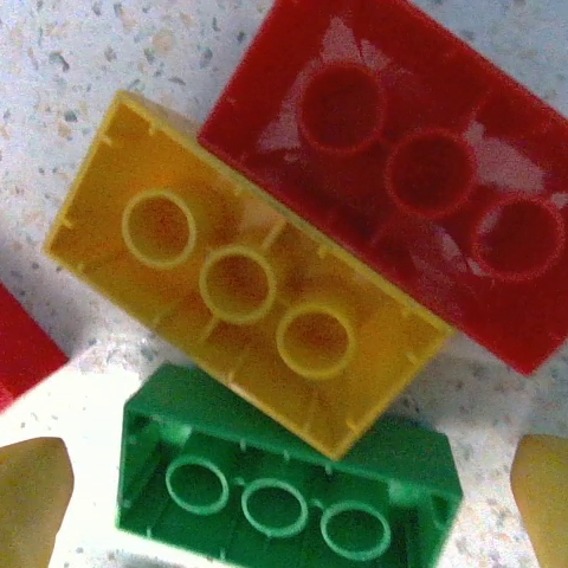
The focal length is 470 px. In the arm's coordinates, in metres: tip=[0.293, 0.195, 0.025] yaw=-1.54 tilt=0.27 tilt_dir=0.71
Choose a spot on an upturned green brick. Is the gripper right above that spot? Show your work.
Upturned green brick: pixel (288, 485)
Going straight down, the gripper lands at: (290, 460)
Error right in the image ≈ 0.001 m
Error up in the image ≈ -0.001 m
Image right, in the arm's axes = (cos(yaw), sin(yaw)) = (cos(-1.54), sin(-1.54)) = (0.031, -1.000)
Image up, in the arm's axes = (-sin(yaw), cos(yaw)) = (1.000, 0.031)
Move = error right · image right + error up · image up = 0.001 · (0.031, -1.000) + (-0.001) · (1.000, 0.031) = (-0.001, -0.001) m
Goal = tip + move = (0.293, 0.195) + (-0.001, -0.001) = (0.292, 0.194) m
Length of the move = √((-0.001)² + (-0.001)²) = 0.001 m
Lined up (within 0.02 m)? 0.001 < 0.02, so yes
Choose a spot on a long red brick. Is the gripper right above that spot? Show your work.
Long red brick: pixel (430, 178)
Going straight down, the gripper lands at: (290, 460)
Error right in the image ≈ 0.023 m
Error up in the image ≈ 0.055 m
Image right, in the arm's axes = (cos(yaw), sin(yaw)) = (cos(-1.54), sin(-1.54)) = (0.031, -1.000)
Image up, in the arm's axes = (-sin(yaw), cos(yaw)) = (1.000, 0.031)
Move = error right · image right + error up · image up = 0.023 · (0.031, -1.000) + 0.055 · (1.000, 0.031) = (0.056, -0.021) m
Goal = tip + move = (0.293, 0.195) + (0.056, -0.021) = (0.349, 0.174) m
Length of the move = √(0.056² + (-0.021)²) = 0.060 m
Lined up (within 0.02 m)? 0.060 ≥ 0.02, so no
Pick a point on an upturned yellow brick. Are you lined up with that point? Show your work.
Upturned yellow brick: pixel (246, 290)
Going straight down, the gripper lands at: (290, 460)
Error right in the image ≈ -0.007 m
Error up in the image ≈ 0.036 m
Image right, in the arm's axes = (cos(yaw), sin(yaw)) = (cos(-1.54), sin(-1.54)) = (0.031, -1.000)
Image up, in the arm's axes = (-sin(yaw), cos(yaw)) = (1.000, 0.031)
Move = error right · image right + error up · image up = -0.007 · (0.031, -1.000) + 0.036 · (1.000, 0.031) = (0.036, 0.008) m
Goal = tip + move = (0.293, 0.195) + (0.036, 0.008) = (0.329, 0.203) m
Length of the move = √(0.036² + 0.008²) = 0.037 m
Lined up (within 0.02 m)? 0.037 ≥ 0.02, so no
